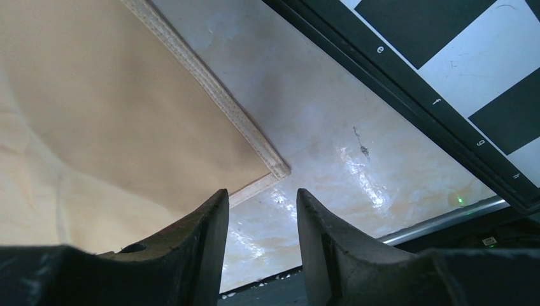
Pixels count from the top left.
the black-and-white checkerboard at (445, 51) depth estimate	10.1 cm.
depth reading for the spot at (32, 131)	15.1 cm.
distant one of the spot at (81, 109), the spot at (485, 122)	The spot at (81, 109).
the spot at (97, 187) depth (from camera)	17.8 cm.
